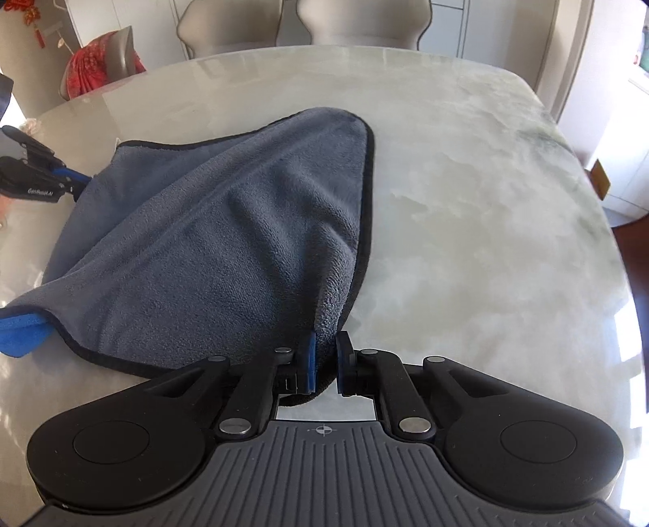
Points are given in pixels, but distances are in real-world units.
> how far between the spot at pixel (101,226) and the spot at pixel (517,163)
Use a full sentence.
The vector from the spot at pixel (101,226) to the spot at pixel (517,163) has a length of 42.3 cm.
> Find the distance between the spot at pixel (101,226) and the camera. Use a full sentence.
The camera is separated from the spot at pixel (101,226) by 23.5 cm.
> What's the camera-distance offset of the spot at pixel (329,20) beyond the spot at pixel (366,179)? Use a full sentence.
The spot at pixel (329,20) is more remote from the camera than the spot at pixel (366,179) by 54.4 cm.
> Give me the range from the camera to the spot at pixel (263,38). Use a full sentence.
The depth of the spot at pixel (263,38) is 85.5 cm.
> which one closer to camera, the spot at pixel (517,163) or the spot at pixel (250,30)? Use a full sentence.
Checking the spot at pixel (517,163) against the spot at pixel (250,30), the one with less depth is the spot at pixel (517,163).
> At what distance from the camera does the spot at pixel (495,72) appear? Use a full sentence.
Along the camera's viewing axis, the spot at pixel (495,72) is 39.8 cm out.
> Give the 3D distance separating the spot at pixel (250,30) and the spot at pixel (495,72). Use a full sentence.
The distance of the spot at pixel (250,30) from the spot at pixel (495,72) is about 89.2 cm.
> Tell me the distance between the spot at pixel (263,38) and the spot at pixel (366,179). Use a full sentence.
Measured point to point, the spot at pixel (263,38) and the spot at pixel (366,179) are 100.7 cm apart.
